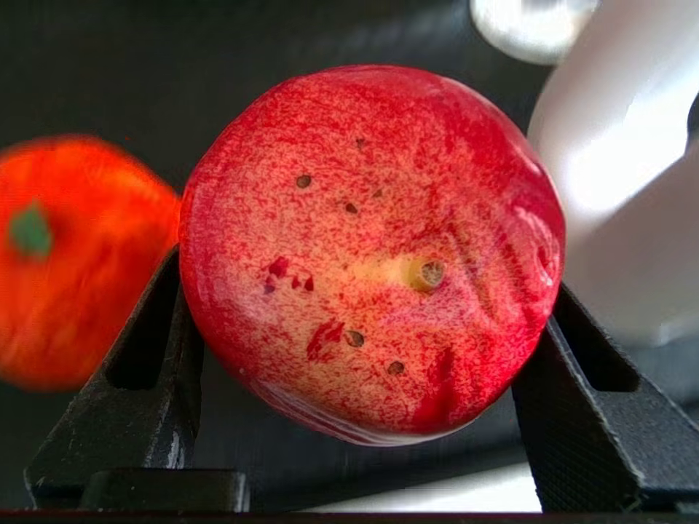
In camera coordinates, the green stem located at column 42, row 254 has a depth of 140 mm.
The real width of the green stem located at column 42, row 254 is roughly 12 mm.
